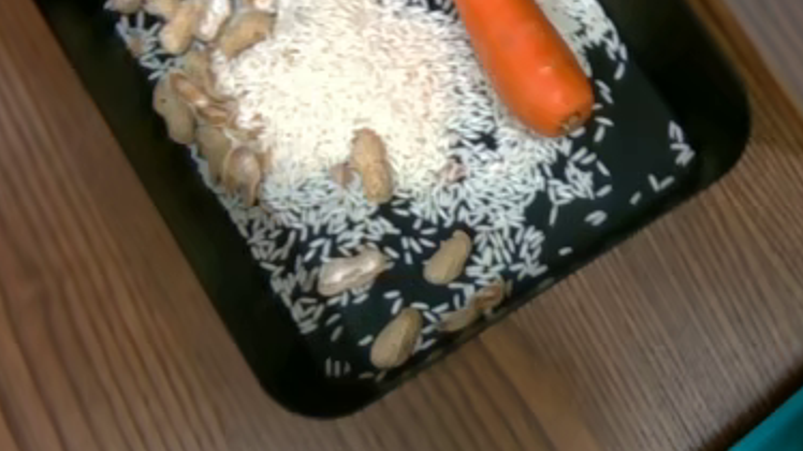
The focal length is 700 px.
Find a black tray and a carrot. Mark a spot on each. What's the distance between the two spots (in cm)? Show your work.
Black tray: at (679, 69), depth ≈ 25.2 cm
Carrot: at (527, 56), depth ≈ 24.2 cm
Difference across the image ≈ 5.6 cm
Depth difference = 25.2 − 24.2 = 1.0 cm
Total distance = √(difference across the image² + depth difference²) = √(5.6² + 1.0²) = 5.7 cm
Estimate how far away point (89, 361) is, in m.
0.28
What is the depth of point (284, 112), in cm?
26.9
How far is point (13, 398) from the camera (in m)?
0.28
